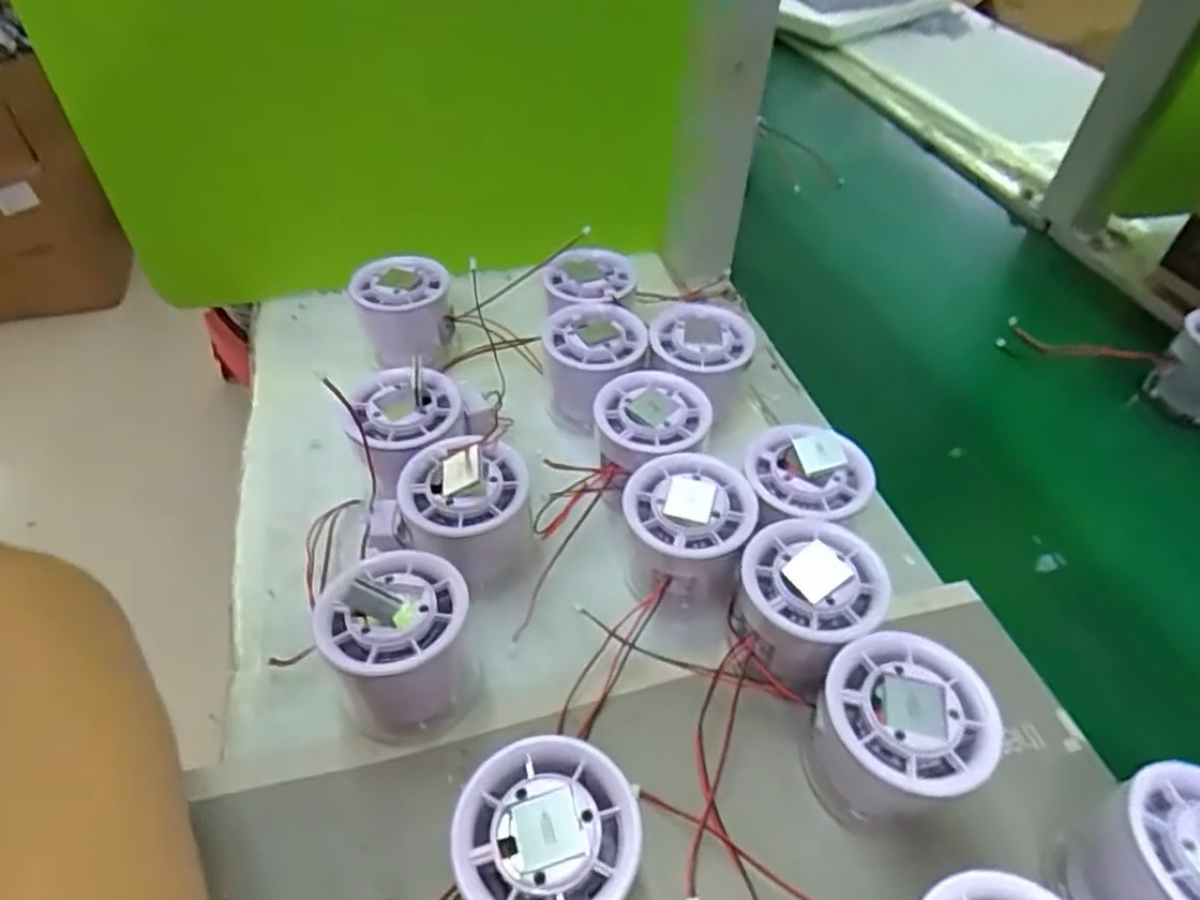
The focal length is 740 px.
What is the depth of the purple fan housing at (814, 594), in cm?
31.1
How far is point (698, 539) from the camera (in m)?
0.311
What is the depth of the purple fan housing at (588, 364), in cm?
42.3
